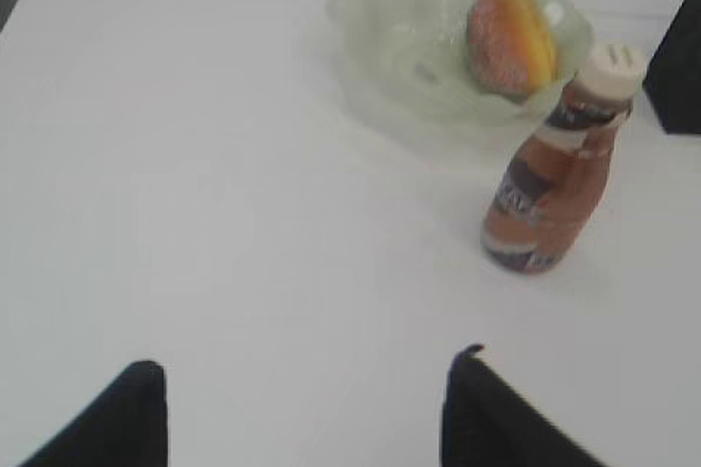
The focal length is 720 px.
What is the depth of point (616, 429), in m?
0.43
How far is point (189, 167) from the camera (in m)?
0.54
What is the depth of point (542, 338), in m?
0.46
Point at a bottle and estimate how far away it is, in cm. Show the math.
Position in the image: (554, 178)
Edge pixels: (529, 137), (607, 176)
Size in pixels = sqrt((607 - 529)^2 + (176 - 137)^2) = 87 px
True size ≈ 5.0 cm
Distance = focal length * true size / size in pixels = 720 * 5.0 / 87 = 41.4 cm
